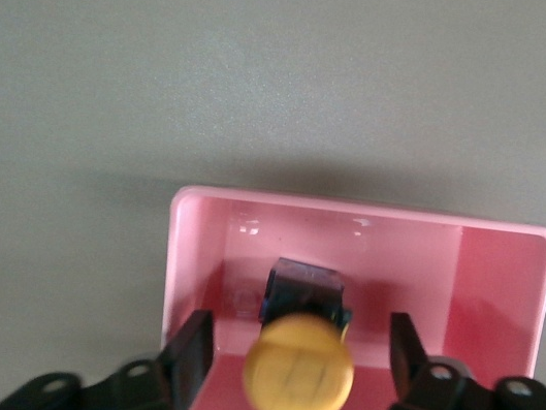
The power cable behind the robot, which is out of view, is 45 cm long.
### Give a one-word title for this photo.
Gripper

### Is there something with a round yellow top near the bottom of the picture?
Yes, there is a round yellow top near the bottom of the picture.

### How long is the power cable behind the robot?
The power cable is 45 cm long.

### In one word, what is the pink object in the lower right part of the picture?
Bin

